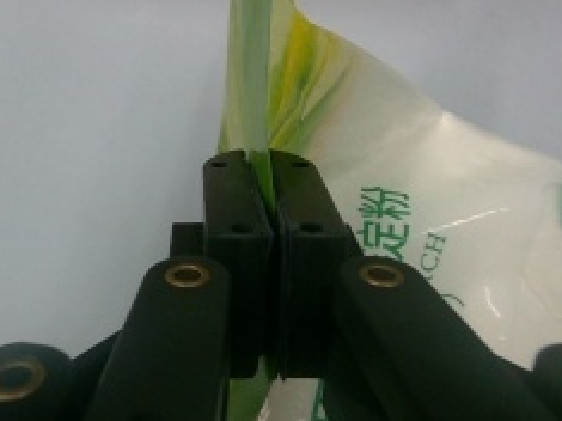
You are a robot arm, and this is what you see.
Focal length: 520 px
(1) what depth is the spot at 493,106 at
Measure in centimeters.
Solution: 22.0 cm
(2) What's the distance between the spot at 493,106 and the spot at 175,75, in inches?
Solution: 5.4 in
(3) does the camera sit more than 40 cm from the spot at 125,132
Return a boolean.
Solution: false
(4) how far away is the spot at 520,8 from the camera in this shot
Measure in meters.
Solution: 0.239 m
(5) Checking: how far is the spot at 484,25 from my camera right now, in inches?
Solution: 9.3 in
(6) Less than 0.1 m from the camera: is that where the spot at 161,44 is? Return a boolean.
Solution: false
